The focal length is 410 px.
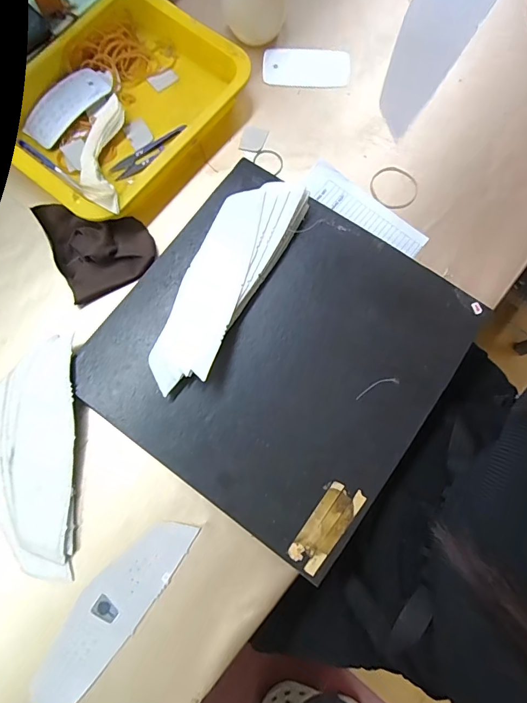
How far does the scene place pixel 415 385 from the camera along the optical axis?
0.389m

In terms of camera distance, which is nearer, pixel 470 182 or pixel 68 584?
pixel 68 584

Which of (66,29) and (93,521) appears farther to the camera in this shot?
(66,29)

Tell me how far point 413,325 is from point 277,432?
0.564 feet

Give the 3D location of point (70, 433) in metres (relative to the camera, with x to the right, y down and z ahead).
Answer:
(-0.182, 0.077, 0.388)

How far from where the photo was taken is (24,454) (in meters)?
0.384

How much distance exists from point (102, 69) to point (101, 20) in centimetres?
5.1

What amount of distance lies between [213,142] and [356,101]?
0.176 metres

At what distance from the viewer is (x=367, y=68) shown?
0.491 metres

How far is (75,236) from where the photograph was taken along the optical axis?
1.397 feet

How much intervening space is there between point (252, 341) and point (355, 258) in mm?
138

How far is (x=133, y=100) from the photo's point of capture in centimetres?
47.6

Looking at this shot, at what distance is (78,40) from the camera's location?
458 millimetres

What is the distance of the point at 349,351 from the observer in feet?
1.313

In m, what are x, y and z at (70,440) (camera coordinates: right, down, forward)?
(-0.182, 0.084, 0.387)

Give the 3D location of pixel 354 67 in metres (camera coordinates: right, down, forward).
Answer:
(0.109, -0.339, 0.491)

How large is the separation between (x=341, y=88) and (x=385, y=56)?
67 millimetres

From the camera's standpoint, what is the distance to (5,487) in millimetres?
385

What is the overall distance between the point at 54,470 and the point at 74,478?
0.061 feet

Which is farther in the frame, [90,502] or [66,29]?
[66,29]

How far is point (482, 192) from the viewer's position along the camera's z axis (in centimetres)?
47.0
